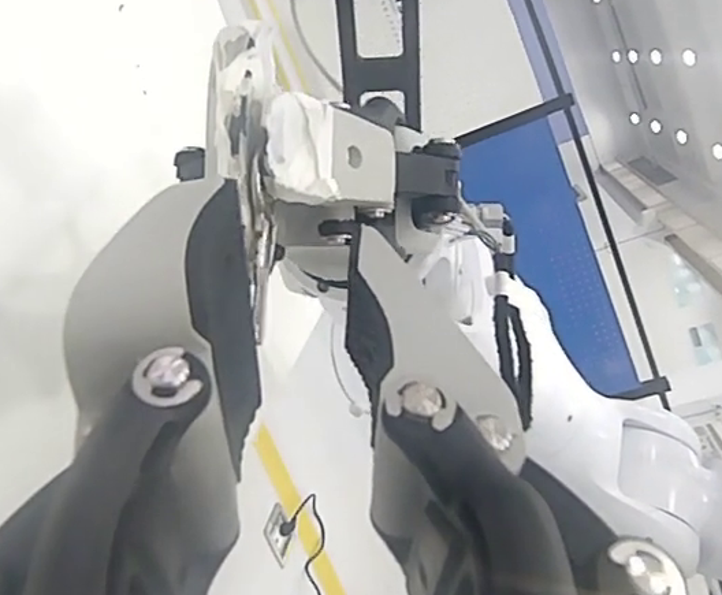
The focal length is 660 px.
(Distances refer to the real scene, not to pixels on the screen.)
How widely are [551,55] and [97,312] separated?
3143 millimetres

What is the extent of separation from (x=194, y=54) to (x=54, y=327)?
0.341 meters

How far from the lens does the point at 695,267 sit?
22.165ft

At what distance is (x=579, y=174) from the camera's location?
310.7 cm

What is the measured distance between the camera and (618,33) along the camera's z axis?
7.029m

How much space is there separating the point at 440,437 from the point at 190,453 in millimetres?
32

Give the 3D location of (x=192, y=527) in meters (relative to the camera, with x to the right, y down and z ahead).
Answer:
(-0.022, 0.030, 0.086)

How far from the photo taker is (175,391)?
8.6 cm

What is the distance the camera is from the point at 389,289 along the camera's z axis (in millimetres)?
114

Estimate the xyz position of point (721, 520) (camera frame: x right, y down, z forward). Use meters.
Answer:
(0.233, 0.144, 0.440)

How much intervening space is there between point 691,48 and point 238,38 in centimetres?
794.5

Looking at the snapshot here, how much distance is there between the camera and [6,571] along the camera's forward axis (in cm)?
7.1

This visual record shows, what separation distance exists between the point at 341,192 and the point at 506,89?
2.953m

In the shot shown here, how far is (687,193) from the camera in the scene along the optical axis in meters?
7.135

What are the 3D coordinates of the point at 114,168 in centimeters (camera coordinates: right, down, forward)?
(-15.2, -7.9, 39.0)

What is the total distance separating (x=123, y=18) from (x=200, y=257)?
1.372 feet

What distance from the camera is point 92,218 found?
1.169ft

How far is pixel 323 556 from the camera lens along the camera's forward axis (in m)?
2.144
